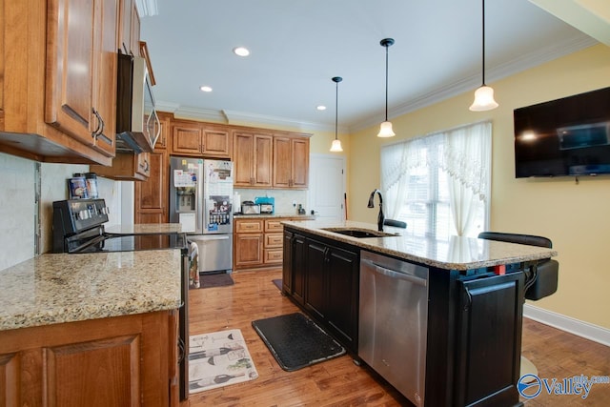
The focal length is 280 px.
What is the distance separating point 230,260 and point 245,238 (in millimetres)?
415

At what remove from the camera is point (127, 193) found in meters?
3.37

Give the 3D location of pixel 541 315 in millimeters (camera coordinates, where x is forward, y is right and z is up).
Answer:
(2848, 2393, -1137)

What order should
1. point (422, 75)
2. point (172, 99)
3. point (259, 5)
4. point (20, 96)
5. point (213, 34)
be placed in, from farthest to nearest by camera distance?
point (172, 99) → point (422, 75) → point (213, 34) → point (259, 5) → point (20, 96)

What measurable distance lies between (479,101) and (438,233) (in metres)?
2.27

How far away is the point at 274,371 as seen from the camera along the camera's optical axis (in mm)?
1971

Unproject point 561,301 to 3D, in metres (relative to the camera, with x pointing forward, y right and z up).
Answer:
(2.70, 2.46, -0.94)

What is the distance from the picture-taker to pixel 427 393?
1.49 m

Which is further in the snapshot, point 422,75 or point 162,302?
point 422,75

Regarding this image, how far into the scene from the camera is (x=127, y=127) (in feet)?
4.36

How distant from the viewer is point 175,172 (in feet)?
13.6

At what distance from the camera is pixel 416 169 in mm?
4344

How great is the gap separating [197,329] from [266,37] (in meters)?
2.76

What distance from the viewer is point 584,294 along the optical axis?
8.34 feet

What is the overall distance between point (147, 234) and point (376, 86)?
3.22 m

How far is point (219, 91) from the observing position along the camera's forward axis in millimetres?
4027

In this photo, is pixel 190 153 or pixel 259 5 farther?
pixel 190 153

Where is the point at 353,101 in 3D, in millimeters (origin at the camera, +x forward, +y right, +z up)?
(4363, 745, 1579)

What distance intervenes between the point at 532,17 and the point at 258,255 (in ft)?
14.0

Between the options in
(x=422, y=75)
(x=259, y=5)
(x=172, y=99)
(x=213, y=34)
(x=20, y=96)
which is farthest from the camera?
(x=172, y=99)

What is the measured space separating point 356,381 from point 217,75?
3.51m

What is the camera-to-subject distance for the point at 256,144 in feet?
15.9

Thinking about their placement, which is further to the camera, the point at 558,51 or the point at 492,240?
the point at 558,51
